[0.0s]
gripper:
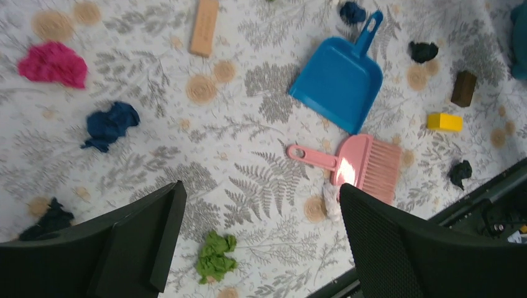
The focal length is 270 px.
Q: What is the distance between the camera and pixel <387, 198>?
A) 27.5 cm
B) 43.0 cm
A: B
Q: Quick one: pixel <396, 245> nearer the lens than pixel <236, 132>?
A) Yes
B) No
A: A
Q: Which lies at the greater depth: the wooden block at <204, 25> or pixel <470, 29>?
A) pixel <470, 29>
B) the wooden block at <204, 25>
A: A
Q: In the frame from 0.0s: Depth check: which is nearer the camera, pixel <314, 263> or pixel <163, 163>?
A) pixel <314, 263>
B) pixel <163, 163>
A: B
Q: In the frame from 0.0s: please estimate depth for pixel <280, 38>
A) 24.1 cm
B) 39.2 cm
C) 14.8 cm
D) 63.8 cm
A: B
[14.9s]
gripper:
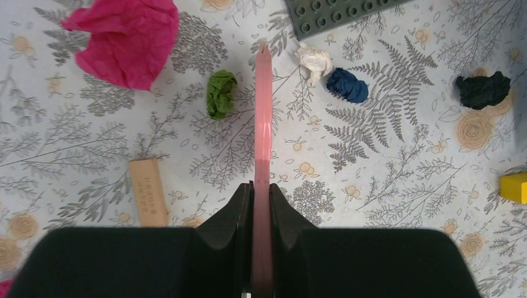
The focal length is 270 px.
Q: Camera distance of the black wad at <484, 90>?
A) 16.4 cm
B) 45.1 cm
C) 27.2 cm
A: C
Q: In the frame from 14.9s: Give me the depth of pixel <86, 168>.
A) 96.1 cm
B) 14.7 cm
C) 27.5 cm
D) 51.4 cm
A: C
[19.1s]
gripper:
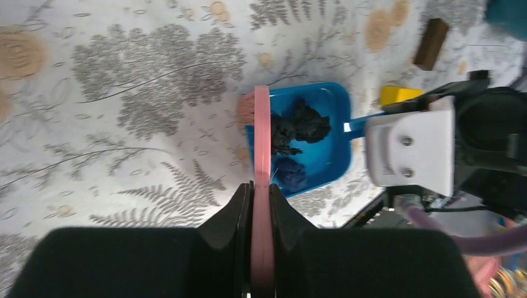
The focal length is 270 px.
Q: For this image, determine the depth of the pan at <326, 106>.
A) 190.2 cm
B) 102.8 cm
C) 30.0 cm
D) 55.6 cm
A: C
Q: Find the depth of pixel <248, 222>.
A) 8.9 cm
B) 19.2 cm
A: A
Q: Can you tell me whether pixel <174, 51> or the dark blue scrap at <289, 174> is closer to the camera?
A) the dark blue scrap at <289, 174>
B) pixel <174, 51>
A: B
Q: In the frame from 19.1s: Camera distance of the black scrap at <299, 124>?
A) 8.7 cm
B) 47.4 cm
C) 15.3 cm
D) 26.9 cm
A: D
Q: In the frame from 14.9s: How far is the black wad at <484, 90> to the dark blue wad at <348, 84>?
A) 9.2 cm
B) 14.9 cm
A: B
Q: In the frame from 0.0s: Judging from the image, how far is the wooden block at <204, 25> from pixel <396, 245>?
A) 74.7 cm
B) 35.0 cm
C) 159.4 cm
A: B
